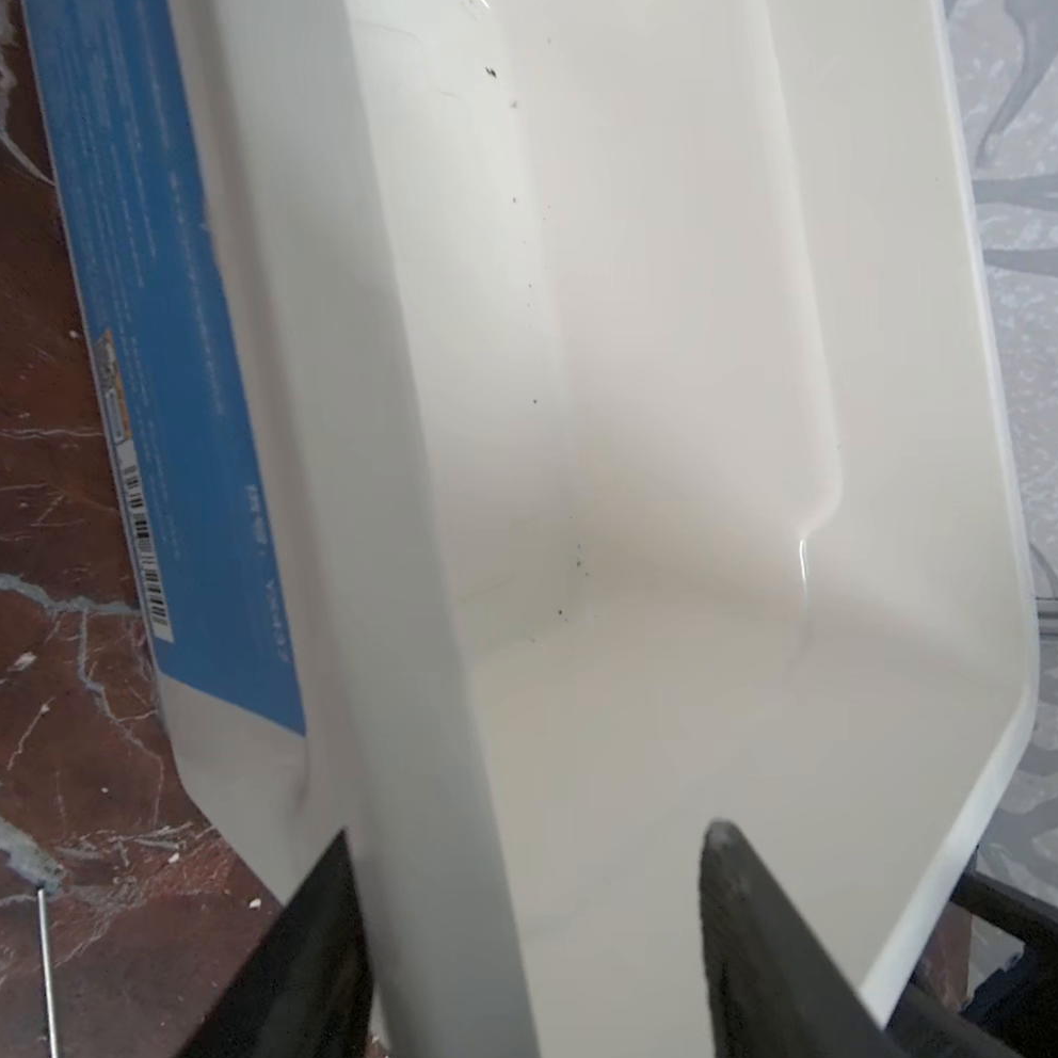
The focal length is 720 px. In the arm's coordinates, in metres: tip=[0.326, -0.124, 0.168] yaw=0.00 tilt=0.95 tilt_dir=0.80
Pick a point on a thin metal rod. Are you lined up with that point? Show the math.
Thin metal rod: at (41, 887)
Spot straight below the gripper: (149, 718)
Error right in the image ≈ -0.020 m
Error up in the image ≈ -0.039 m
Image right, in the arm's axes = (cos(yaw), sin(yaw)) = (cos(0.00), sin(0.00)) = (1.000, 0.000)
Image up, in the arm's axes = (-sin(yaw), cos(yaw)) = (0.000, 1.000)
Move = error right × image right + error up × image up = -0.020 × (1.000, 0.000) + (-0.039) × (0.000, 1.000) = (-0.020, -0.039) m
Goal = tip + move = (0.326, -0.124) + (-0.020, -0.039) = (0.306, -0.163) m
Length of the move = √((-0.020)² + (-0.039)²) = 0.044 m
Lined up (within 0.02 m)? 0.044 ≥ 0.02, so no
